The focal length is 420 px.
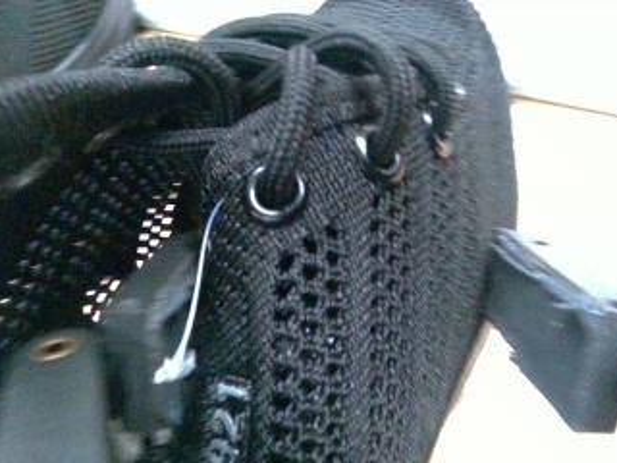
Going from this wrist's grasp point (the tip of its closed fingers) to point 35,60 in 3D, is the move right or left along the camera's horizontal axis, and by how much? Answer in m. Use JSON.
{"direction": "left", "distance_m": 0.142}

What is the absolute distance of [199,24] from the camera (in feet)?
0.82

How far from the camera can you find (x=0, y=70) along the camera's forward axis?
19.0 cm

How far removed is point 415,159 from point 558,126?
114 millimetres

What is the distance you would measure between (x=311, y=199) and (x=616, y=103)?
0.513ft

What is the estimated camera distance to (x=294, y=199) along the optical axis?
0.267 feet

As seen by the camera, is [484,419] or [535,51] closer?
[484,419]

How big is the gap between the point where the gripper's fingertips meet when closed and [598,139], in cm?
12.2

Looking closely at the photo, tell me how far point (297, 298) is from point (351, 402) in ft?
0.08

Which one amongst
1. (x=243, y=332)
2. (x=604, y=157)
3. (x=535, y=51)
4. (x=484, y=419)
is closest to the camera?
(x=243, y=332)

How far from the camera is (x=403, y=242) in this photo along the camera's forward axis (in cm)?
8.8

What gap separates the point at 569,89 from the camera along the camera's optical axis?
0.568 feet

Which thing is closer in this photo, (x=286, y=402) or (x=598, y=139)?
(x=286, y=402)

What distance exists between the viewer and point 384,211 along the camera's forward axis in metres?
0.09

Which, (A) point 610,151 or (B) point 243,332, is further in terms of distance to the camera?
(A) point 610,151

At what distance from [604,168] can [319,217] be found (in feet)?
0.43

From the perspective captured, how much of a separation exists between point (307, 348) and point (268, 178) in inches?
1.34

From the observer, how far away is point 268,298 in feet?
0.27

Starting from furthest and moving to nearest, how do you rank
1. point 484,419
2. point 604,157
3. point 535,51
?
point 535,51
point 604,157
point 484,419

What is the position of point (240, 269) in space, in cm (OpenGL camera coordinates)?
(-1.2, -0.7, -7.4)

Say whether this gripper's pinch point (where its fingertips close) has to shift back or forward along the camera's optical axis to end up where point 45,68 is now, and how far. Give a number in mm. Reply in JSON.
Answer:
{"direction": "forward", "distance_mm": 93}

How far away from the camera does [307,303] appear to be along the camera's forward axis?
84 mm

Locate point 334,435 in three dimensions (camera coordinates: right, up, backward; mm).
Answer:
(5, -40, -82)

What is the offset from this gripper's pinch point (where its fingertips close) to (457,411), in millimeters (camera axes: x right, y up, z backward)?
(33, -43, -7)

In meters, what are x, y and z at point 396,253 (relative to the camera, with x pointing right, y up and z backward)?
(0.018, -0.005, -0.088)

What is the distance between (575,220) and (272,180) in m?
0.12

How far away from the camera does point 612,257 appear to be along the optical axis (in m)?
0.14
